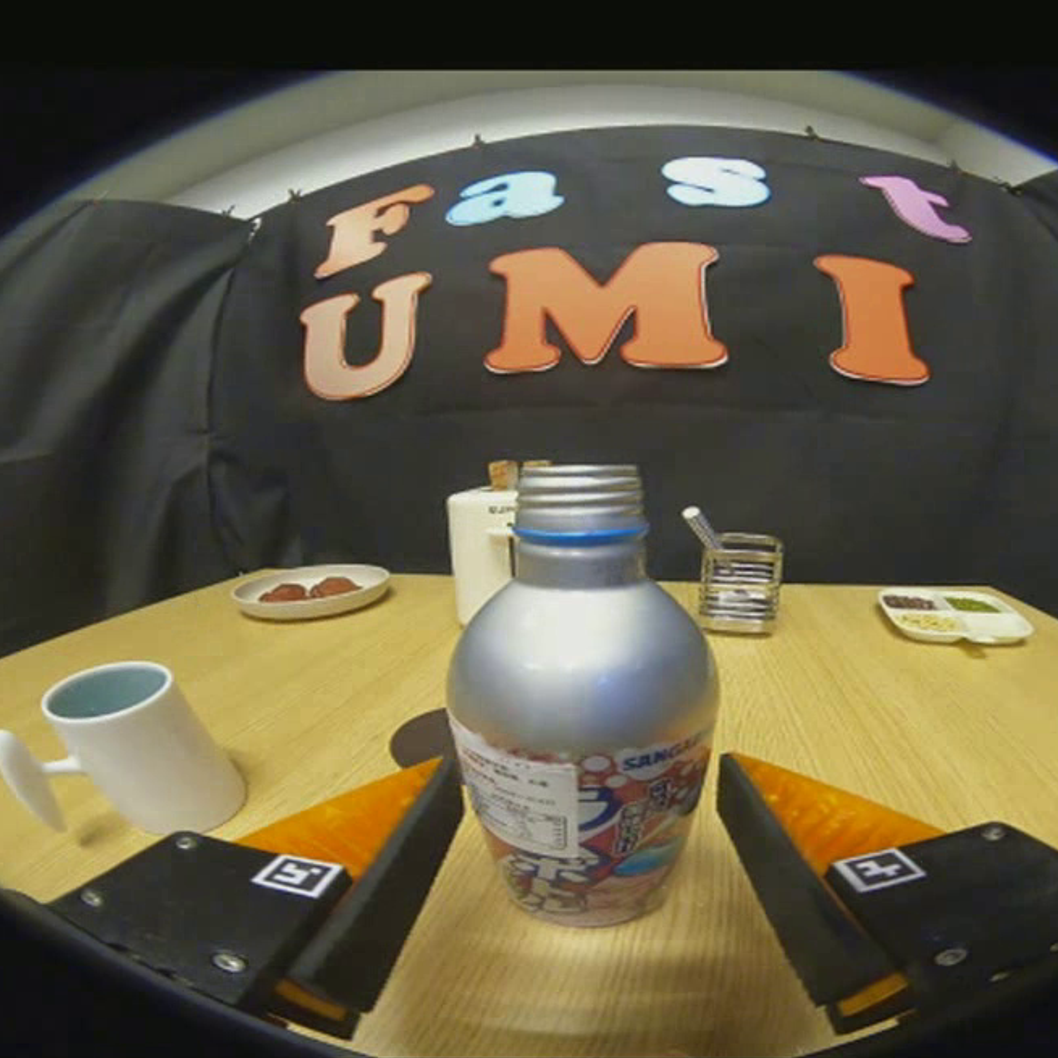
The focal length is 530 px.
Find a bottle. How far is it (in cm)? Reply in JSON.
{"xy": [583, 695], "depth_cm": 11.4}
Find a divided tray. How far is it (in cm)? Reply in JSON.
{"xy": [957, 614], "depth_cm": 47.9}
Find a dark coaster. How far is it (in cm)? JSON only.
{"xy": [424, 737], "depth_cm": 30.1}
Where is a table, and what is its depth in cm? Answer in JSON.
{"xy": [979, 743], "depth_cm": 25.8}
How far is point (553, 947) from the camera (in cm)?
14.7
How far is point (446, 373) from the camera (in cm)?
83.4
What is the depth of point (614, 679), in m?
0.116
